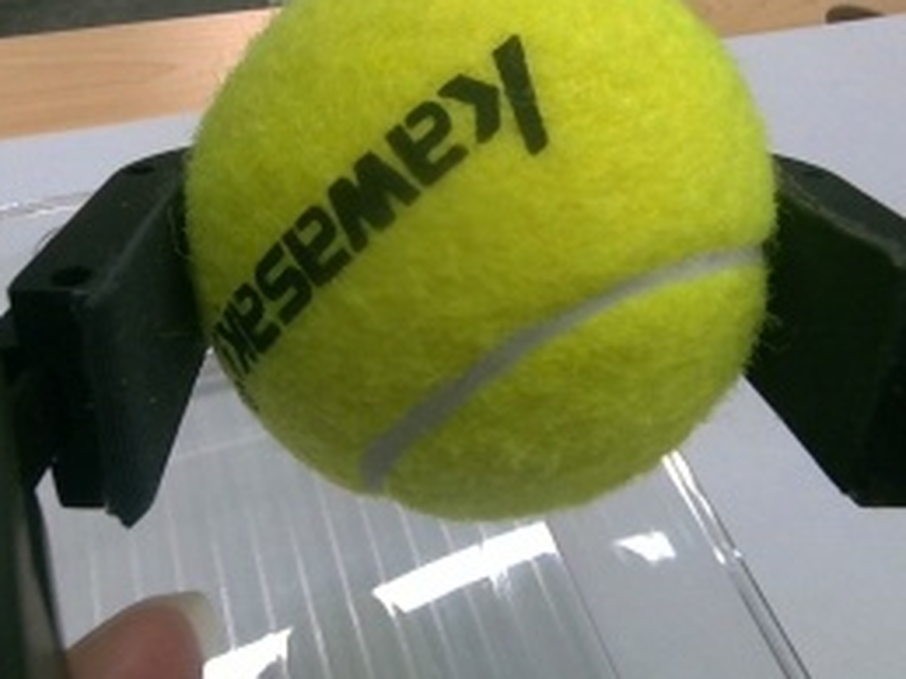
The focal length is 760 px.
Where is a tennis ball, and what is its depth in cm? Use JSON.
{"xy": [480, 211], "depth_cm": 7.3}
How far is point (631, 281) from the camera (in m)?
0.074
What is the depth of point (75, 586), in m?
0.192
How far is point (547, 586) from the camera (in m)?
0.206
